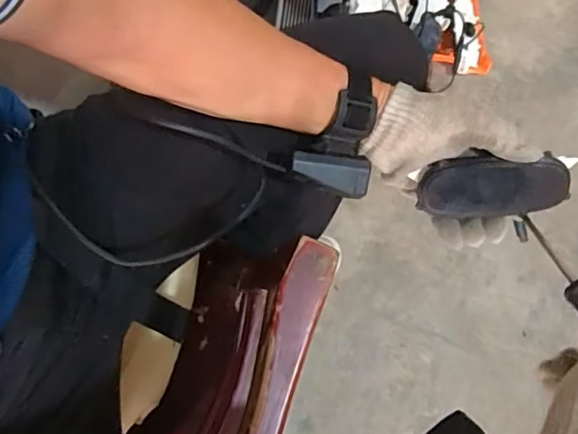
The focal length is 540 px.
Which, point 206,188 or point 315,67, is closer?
point 315,67

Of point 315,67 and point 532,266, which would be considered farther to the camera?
point 532,266

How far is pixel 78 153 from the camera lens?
1.457 feet

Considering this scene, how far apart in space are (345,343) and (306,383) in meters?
0.097

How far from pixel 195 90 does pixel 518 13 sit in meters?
0.875

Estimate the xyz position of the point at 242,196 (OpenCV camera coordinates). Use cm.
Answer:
(-4.1, -1.8, 48.8)

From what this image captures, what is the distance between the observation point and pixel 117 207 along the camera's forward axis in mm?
463

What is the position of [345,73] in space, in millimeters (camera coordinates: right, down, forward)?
(46, -114, 426)

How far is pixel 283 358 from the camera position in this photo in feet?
0.911

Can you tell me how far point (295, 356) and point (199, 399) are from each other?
13.72 inches

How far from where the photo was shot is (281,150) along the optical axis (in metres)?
0.481

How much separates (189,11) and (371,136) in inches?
6.81

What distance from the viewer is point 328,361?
0.915 metres

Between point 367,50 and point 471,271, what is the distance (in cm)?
52.5

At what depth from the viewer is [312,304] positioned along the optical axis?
28.3cm

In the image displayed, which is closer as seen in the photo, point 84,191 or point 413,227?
point 84,191

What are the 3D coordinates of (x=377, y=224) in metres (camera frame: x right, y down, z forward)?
(0.158, 0.014, 0.949)

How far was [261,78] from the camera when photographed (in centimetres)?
39.5

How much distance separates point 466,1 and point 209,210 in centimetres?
73.7

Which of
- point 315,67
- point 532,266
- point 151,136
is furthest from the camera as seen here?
point 532,266

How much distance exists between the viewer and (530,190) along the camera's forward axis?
18.36 inches

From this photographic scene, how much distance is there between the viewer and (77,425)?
45.2cm

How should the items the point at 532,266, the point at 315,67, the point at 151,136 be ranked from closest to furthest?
the point at 315,67 < the point at 151,136 < the point at 532,266
